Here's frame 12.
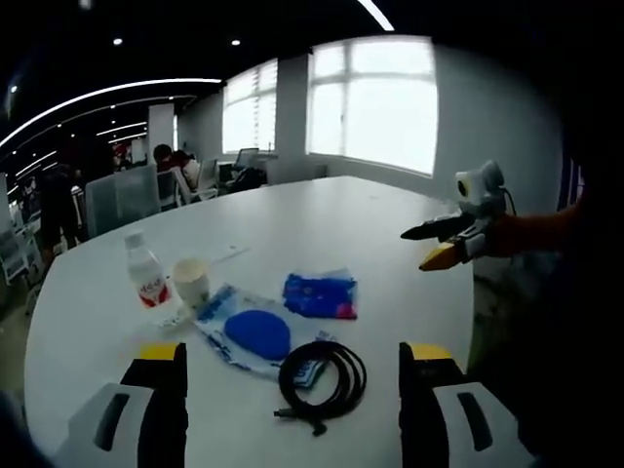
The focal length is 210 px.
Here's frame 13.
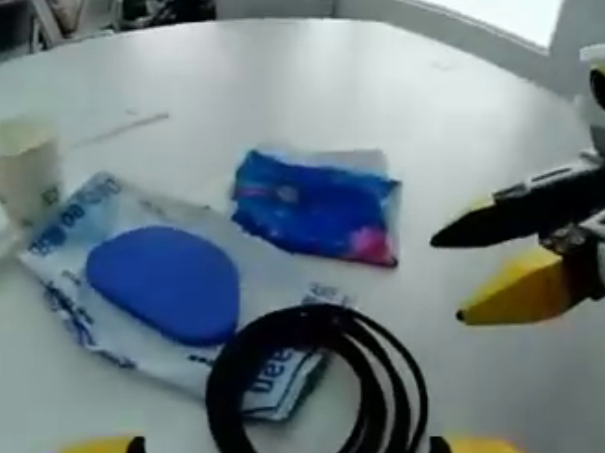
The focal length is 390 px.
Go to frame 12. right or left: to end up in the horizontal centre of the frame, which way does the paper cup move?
right
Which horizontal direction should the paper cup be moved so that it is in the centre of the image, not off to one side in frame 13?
right
